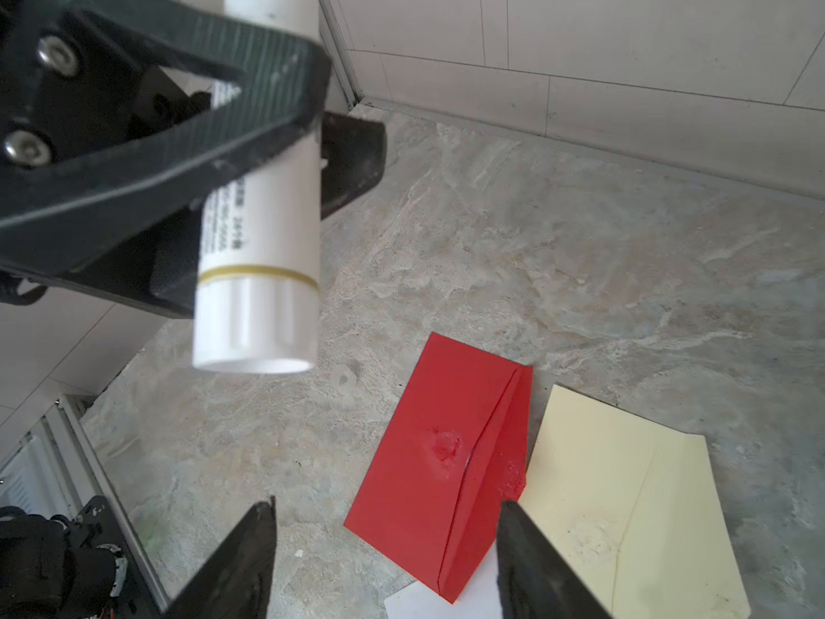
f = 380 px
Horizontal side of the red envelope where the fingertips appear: left
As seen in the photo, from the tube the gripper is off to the right.
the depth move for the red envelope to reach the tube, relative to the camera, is closer
